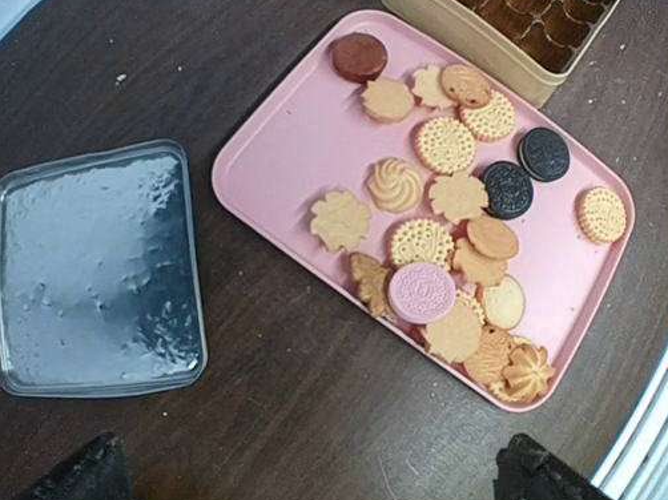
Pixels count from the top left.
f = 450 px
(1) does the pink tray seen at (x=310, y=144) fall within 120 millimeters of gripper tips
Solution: Nope.
